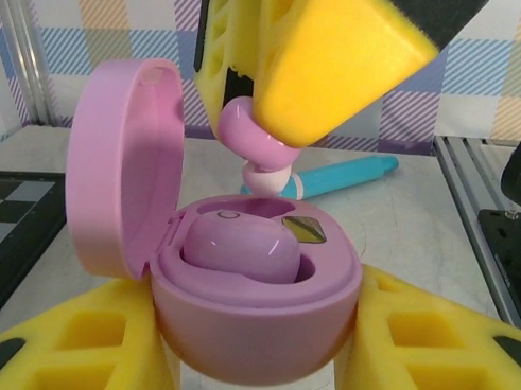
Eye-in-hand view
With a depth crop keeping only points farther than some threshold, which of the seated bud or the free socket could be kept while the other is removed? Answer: the free socket
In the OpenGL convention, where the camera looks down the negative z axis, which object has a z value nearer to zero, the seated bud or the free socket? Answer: the seated bud
